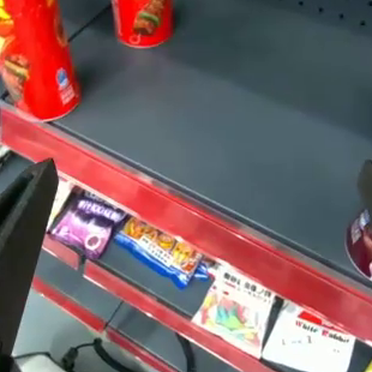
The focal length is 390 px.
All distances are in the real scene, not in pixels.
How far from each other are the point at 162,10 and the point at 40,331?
1005 millimetres

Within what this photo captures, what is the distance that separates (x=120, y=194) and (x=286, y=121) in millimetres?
172

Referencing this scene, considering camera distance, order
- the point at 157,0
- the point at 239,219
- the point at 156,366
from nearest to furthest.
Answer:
the point at 239,219
the point at 157,0
the point at 156,366

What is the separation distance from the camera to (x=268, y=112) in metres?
0.39

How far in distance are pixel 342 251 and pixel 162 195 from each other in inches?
5.93

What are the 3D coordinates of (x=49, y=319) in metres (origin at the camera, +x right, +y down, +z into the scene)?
(-0.393, 0.387, 1.130)

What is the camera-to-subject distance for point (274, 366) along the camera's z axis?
2.128ft

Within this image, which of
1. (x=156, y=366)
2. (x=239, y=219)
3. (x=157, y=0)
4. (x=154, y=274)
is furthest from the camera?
(x=156, y=366)

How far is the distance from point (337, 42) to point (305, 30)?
1.56 inches

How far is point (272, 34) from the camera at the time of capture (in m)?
0.46

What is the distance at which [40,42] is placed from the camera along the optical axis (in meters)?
0.30

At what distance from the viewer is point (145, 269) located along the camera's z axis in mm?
726

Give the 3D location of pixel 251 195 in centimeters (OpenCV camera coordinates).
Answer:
(5.5, 0.8, 33.6)

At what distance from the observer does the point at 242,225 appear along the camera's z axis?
31.3 centimetres

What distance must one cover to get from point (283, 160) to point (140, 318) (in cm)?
82.8

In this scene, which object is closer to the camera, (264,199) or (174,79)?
(264,199)

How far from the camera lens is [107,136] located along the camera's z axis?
1.209 feet

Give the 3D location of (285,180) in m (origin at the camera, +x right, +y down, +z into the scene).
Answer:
(0.085, -0.004, 0.344)

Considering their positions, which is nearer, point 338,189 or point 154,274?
point 338,189

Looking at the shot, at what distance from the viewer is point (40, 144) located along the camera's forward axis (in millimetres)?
382

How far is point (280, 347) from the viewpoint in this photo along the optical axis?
650 millimetres

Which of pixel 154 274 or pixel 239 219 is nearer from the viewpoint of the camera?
pixel 239 219

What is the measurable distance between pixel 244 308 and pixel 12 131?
468 mm
